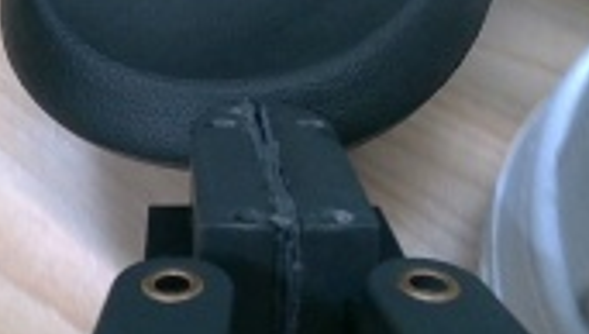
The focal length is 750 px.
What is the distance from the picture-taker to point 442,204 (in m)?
0.146

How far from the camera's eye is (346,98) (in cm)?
10.1

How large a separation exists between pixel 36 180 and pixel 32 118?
0.051 ft

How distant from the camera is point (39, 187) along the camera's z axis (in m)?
0.150

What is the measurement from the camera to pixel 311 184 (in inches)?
3.38

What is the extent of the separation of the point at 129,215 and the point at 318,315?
0.074m

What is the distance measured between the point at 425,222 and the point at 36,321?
0.075 m

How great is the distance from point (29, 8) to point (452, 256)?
3.39 inches

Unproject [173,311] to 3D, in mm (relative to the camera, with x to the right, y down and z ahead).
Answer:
(-11, 13, 69)

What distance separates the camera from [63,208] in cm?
14.8

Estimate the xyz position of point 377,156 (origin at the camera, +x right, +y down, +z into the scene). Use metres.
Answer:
(0.016, -0.002, 0.151)

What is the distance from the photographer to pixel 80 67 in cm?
9.5

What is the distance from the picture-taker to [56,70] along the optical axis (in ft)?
0.316

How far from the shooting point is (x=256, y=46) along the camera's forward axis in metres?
0.105

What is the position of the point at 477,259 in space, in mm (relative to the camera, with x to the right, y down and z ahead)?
(32, 17, 141)

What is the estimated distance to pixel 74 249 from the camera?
0.144m
